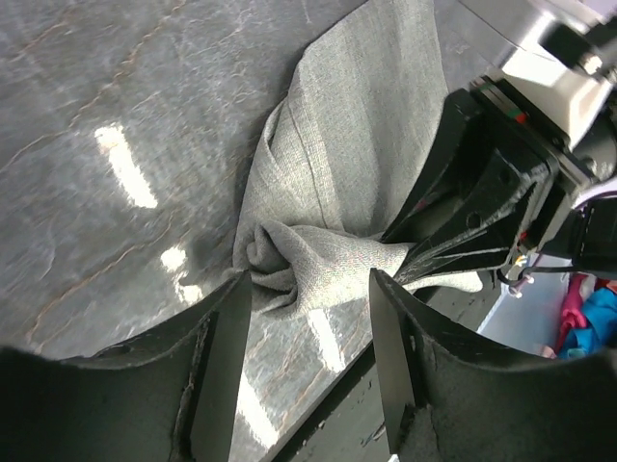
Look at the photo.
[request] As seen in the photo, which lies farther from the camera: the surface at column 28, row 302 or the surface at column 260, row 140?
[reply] The surface at column 260, row 140.
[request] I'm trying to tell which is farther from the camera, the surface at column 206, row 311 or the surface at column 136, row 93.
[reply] The surface at column 136, row 93.
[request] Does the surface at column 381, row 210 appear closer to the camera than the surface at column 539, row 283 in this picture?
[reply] Yes.
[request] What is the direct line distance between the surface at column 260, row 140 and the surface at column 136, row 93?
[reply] Approx. 0.059 m.
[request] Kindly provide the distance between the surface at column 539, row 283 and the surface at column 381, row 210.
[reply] Approx. 0.500 m.
